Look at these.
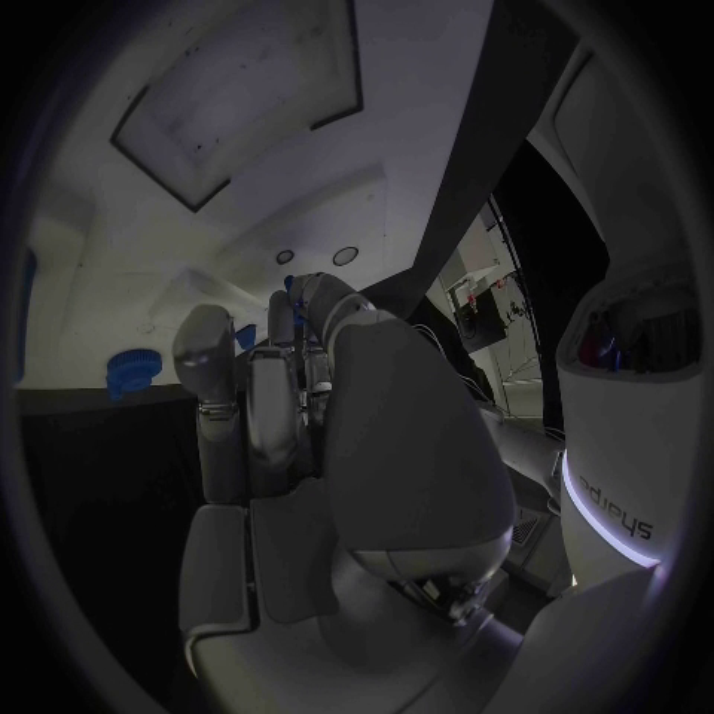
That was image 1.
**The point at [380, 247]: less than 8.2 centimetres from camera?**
Nope.

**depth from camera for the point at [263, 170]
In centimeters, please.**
I'd say 6.8 centimetres.

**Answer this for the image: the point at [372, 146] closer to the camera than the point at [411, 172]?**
Yep.

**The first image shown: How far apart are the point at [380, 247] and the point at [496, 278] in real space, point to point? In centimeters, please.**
Roughly 248.4 centimetres.

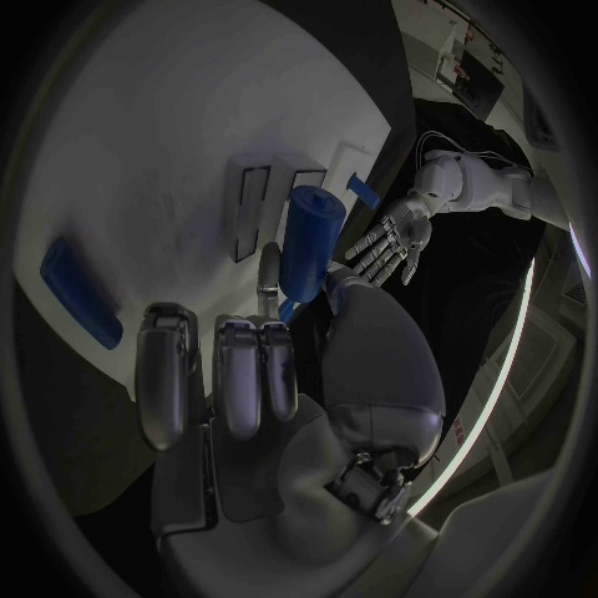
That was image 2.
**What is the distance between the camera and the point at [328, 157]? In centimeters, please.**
About 13.3 centimetres.

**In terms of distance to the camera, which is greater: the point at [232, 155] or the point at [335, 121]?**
It would be the point at [335, 121].

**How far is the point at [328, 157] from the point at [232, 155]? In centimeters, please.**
They're about 10.1 centimetres apart.

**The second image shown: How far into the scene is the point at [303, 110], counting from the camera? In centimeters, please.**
Approximately 8.0 centimetres.

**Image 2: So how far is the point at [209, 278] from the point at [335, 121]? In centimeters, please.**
14.4 centimetres or so.

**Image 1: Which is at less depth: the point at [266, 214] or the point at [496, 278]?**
It's the point at [266, 214].

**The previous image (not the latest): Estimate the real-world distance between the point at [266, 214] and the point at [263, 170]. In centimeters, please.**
Looks like 2.5 centimetres.

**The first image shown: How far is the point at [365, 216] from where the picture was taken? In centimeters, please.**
The depth is 11.7 centimetres.

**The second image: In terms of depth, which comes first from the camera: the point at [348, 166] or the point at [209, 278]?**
That's the point at [209, 278].

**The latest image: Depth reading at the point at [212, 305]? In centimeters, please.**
It's 13.3 centimetres away.

